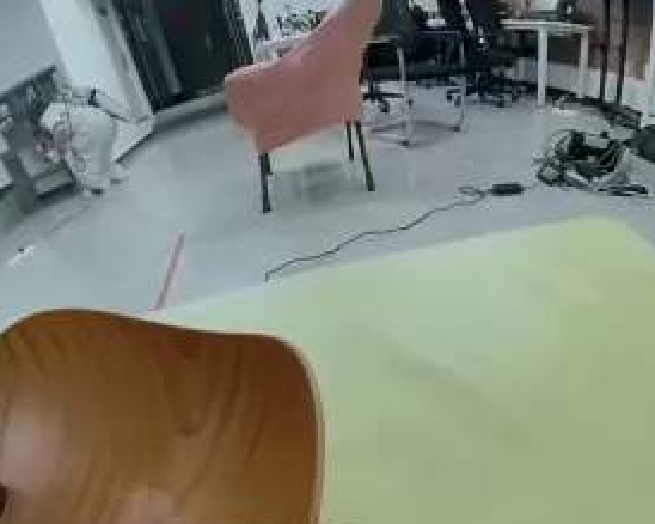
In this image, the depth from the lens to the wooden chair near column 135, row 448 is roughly 0.17 m.
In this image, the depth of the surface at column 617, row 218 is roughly 1.23 m.
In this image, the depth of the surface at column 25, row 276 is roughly 1.77 m.
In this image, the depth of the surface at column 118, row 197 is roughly 2.58 m.
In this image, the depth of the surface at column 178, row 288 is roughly 1.24 m.
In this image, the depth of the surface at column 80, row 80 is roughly 3.37 m.
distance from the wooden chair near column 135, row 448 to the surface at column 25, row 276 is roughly 2.31 m
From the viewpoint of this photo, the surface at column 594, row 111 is 2.77 m away.
